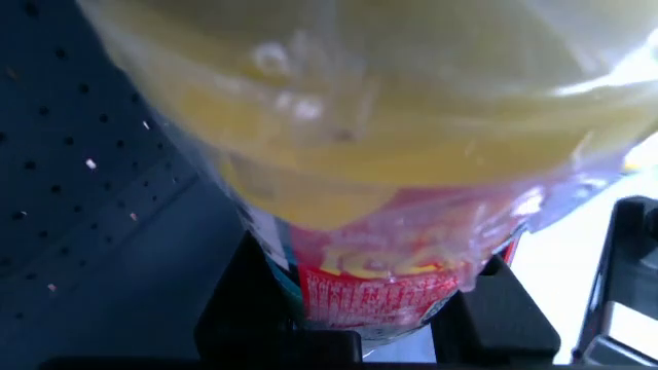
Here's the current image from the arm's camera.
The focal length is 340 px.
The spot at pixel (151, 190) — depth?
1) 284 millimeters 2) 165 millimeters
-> 1)
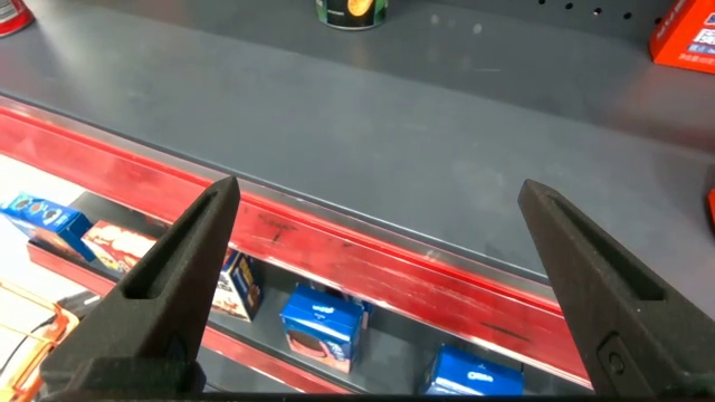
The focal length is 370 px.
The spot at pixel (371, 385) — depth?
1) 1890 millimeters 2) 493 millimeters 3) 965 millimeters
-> 2)
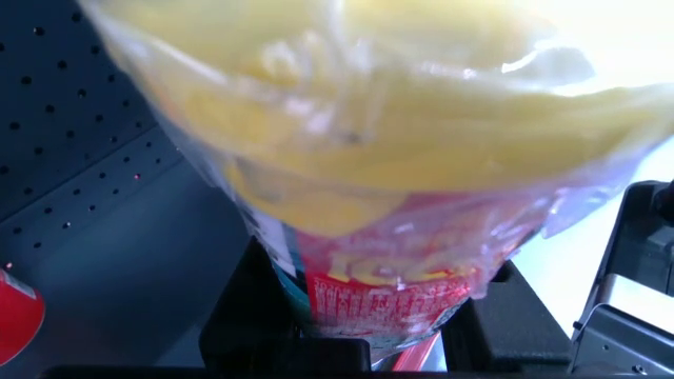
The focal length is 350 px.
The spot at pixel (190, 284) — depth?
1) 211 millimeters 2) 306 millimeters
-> 2)
